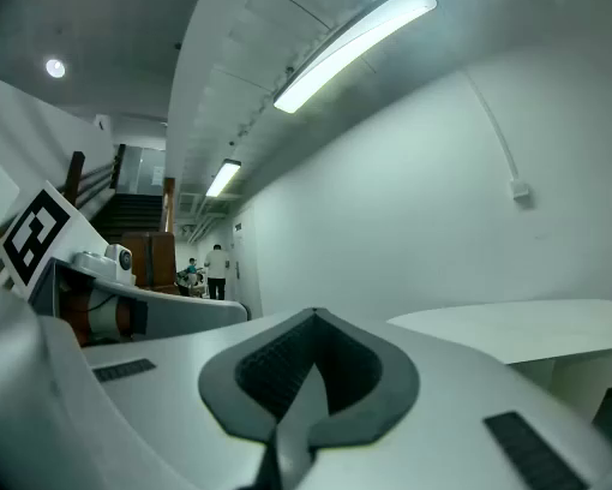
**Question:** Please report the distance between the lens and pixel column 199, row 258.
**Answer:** 5.473 m or so.

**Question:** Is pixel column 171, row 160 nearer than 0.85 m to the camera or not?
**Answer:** no

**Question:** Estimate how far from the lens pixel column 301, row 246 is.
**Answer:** About 1.871 m.

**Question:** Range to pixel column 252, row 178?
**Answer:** Its depth is about 2.722 m.

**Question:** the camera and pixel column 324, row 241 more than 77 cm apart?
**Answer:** yes

